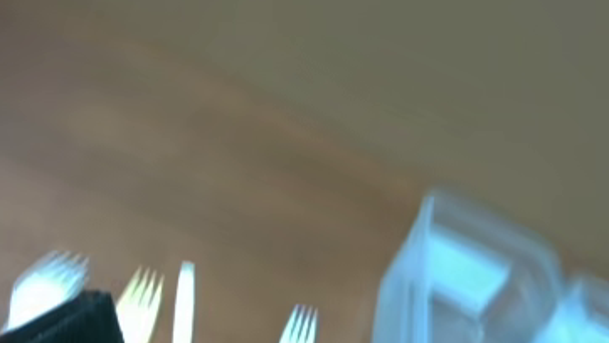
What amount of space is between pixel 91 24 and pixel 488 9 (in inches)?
17.07

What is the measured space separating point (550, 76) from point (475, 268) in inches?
9.80

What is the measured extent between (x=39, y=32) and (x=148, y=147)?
0.597 feet

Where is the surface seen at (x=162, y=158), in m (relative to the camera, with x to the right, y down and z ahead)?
(-0.123, -0.012, 0.503)

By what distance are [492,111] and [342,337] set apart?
1.093ft

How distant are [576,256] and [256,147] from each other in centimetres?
44.2

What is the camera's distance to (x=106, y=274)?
39.1cm

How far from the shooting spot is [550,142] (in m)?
0.625

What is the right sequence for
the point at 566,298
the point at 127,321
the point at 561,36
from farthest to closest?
the point at 561,36, the point at 566,298, the point at 127,321

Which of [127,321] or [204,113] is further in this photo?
[204,113]

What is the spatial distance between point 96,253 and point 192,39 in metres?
0.326

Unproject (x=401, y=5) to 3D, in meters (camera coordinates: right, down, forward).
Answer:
(0.105, -0.180, 0.575)

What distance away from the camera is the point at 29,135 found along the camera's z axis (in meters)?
0.458

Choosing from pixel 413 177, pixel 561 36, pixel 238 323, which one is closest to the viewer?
pixel 238 323

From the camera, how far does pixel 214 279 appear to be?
0.424 meters

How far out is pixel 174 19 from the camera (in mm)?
640

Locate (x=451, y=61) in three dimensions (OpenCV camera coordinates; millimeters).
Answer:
(167, -125, 596)

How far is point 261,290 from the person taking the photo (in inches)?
17.07

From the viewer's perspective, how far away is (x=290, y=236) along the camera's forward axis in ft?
1.619

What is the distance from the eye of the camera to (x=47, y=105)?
0.495 meters

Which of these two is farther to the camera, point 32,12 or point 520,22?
point 32,12

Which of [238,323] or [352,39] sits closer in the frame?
[238,323]

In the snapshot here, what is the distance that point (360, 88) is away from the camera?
2.098 feet
